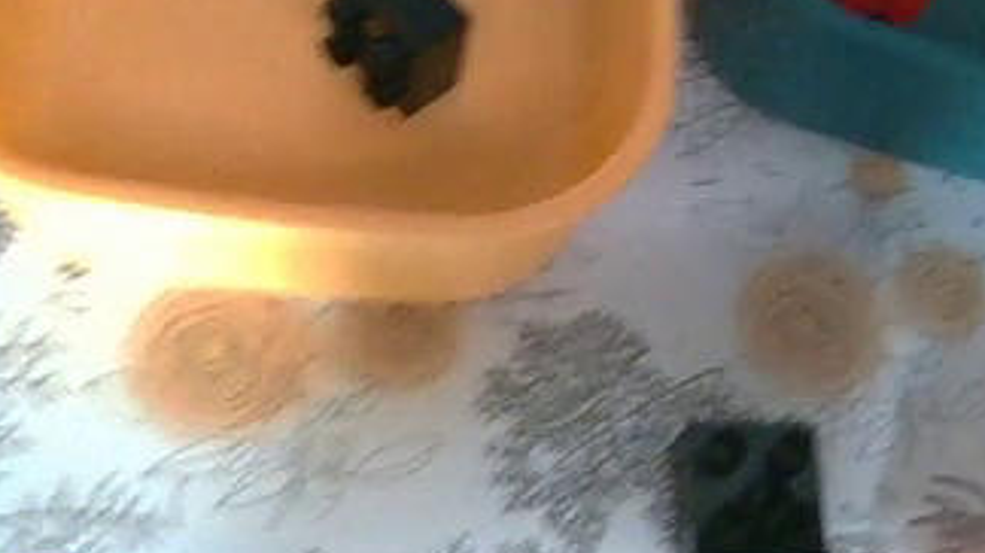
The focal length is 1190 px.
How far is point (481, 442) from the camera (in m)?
0.279
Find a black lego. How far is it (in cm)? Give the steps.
Location: (749, 490)
Edge pixels: (672, 498), (820, 488)
Size in the image = sqrt((820 - 672)**2 + (498 - 488)**2) = 148 px
True size ~ 3.4 cm
Depth = focal length * true size / size in the image = 1190 * 3.4 / 148 = 27.3 cm
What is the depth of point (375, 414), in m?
0.276
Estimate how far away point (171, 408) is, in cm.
26.6
